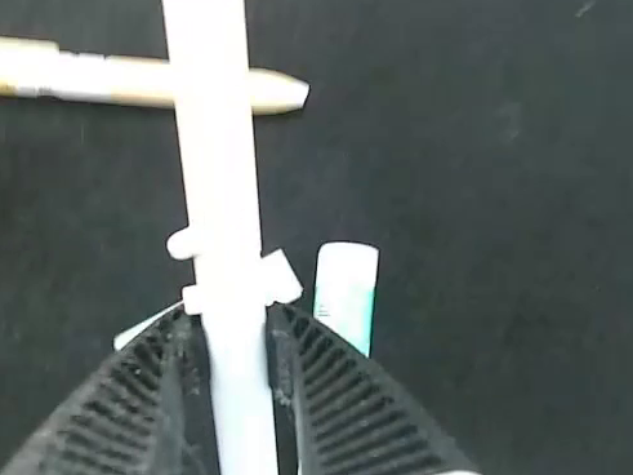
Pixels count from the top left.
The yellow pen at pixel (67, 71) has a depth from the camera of 19.9 cm.
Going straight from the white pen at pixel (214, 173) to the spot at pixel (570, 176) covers 16.8 cm.
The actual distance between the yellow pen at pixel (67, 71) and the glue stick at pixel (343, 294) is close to 12.2 cm.
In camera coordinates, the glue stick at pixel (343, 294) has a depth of 20.1 cm.
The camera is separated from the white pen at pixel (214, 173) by 11.6 cm.
